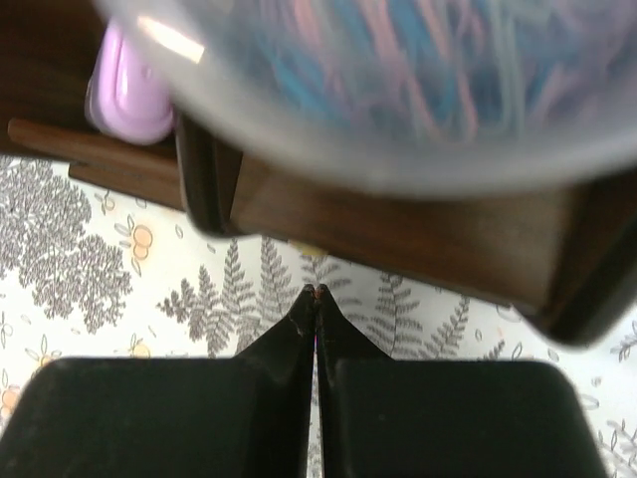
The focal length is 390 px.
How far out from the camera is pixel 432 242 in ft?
0.25

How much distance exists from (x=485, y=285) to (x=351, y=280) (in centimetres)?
9.8

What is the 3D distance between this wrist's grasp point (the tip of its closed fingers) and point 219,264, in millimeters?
58

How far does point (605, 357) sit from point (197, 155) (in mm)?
167

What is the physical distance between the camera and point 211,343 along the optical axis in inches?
7.46

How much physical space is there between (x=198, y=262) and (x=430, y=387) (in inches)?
6.60

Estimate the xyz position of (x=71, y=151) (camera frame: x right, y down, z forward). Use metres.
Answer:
(-0.084, -0.031, 0.131)

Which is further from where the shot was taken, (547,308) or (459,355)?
(459,355)

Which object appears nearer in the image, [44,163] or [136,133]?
[136,133]

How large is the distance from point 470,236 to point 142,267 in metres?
0.17

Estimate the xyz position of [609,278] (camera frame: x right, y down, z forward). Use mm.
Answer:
(47, 6, 63)

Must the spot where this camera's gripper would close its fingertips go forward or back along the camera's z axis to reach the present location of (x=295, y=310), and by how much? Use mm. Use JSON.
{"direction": "back", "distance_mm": 33}

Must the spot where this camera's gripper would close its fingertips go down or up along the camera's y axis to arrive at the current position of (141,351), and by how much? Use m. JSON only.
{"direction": "down", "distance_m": 0.036}

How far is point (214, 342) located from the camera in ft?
0.62

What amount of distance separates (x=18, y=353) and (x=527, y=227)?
10.32 inches

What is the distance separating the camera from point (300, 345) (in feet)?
0.29

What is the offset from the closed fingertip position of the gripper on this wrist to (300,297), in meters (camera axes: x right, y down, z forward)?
(-0.005, -0.001, -0.018)

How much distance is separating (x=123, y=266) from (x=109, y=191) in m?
0.04

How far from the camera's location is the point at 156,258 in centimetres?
19.2

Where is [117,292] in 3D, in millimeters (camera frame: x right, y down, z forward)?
(-103, 25, 199)

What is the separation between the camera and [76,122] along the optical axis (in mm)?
156

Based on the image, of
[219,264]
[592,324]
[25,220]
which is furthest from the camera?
[25,220]

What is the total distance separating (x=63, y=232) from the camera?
0.20m

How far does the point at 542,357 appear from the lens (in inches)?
6.15

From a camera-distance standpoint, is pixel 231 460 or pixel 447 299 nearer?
pixel 231 460

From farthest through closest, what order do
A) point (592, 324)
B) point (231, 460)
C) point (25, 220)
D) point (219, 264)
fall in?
point (25, 220) → point (219, 264) → point (592, 324) → point (231, 460)

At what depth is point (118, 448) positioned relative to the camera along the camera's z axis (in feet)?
0.10
